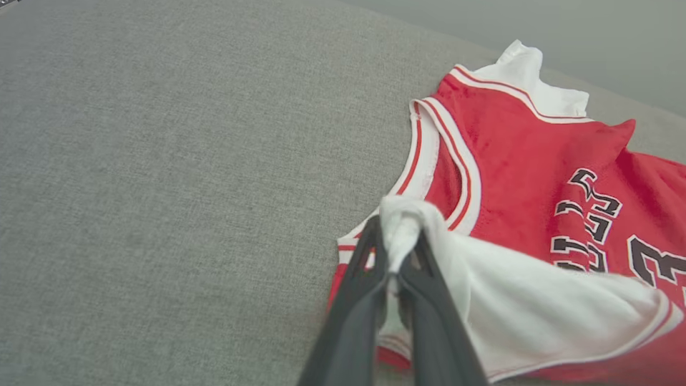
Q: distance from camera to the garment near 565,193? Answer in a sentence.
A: I'd estimate 254 millimeters.
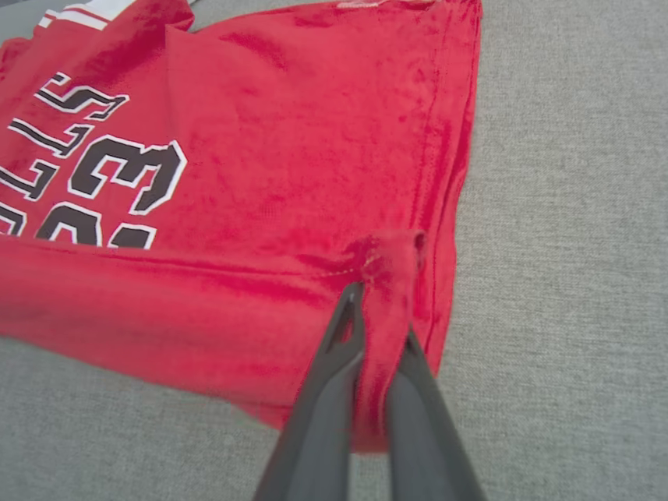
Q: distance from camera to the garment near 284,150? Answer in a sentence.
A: I'd estimate 204 millimeters.
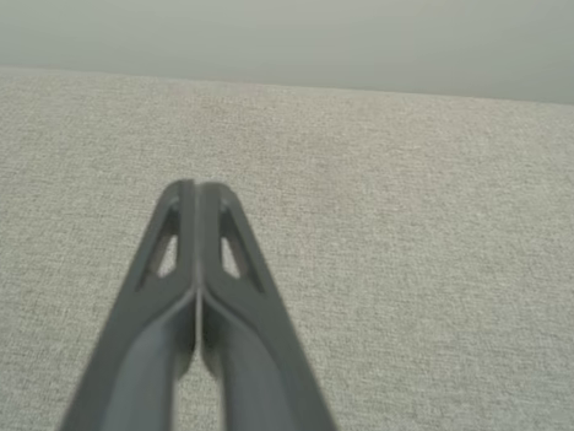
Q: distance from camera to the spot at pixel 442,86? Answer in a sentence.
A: I'd estimate 701 millimeters.
